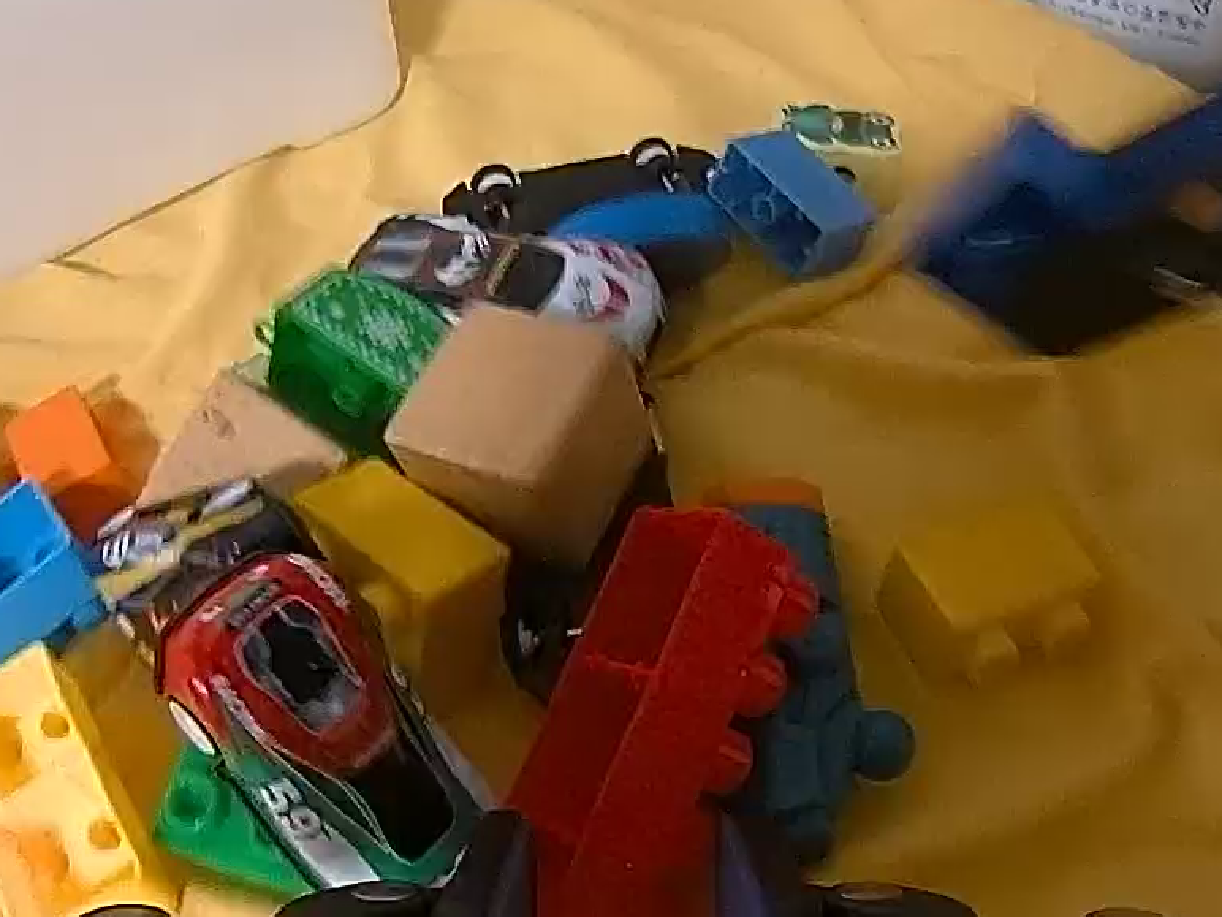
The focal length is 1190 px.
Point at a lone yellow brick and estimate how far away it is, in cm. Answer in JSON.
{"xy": [990, 589], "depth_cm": 18.6}
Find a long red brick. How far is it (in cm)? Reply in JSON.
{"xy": [649, 716], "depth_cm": 14.6}
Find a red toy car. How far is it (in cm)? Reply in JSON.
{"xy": [293, 700], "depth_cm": 16.0}
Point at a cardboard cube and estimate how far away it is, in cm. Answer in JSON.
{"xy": [523, 431], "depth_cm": 17.9}
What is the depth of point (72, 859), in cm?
17.6
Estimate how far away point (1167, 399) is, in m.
0.222
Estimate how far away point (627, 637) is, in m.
0.159
